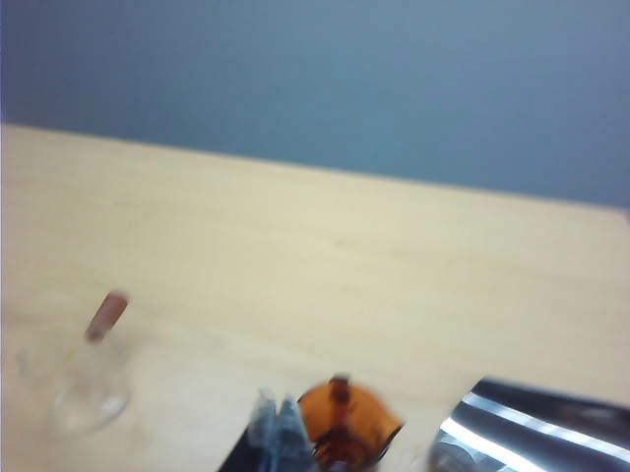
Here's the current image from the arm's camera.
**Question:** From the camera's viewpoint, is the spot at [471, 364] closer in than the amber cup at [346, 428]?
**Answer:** no

